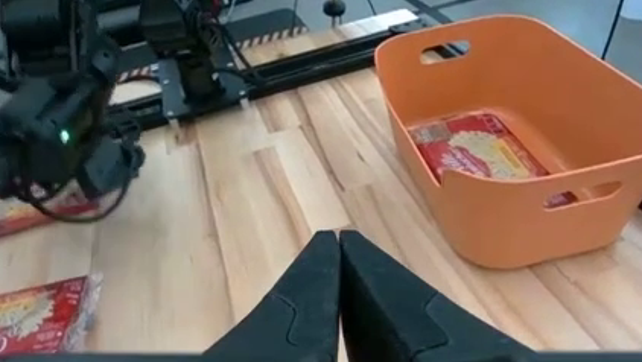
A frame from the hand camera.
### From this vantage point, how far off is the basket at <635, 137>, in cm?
42.7 cm

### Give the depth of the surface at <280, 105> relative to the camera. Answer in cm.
70.3 cm

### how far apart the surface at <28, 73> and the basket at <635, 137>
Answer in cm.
51.5 cm

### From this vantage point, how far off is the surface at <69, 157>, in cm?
41.4 cm

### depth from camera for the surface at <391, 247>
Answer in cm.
47.1 cm

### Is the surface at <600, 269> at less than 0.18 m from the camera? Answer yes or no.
no

